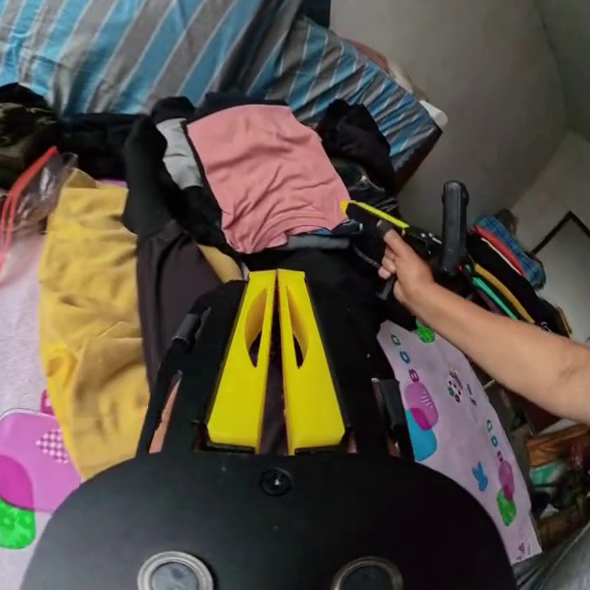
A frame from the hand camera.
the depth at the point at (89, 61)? In camera coordinates, the point at (89, 61) has a depth of 42.0 centimeters.
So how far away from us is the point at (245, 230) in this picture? The camera sees the point at (245, 230) at a depth of 57.2 centimeters.
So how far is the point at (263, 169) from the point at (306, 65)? A string stretched from the point at (263, 169) to the point at (306, 65) would measure 54.2 centimeters.
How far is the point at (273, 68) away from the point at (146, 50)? A straight line from the point at (273, 68) to the point at (146, 50) would be 42.4 centimeters long.
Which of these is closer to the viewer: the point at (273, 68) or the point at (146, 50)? Looking at the point at (273, 68) and the point at (146, 50), what sits nearer the lens is the point at (146, 50).
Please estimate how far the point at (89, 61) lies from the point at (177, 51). The distance separating the point at (89, 61) and the point at (177, 51) is roughly 25.6 centimeters.
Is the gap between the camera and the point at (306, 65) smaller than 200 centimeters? Yes.
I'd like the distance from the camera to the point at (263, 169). In this image, the depth of the point at (263, 169) is roughly 61.7 centimeters.
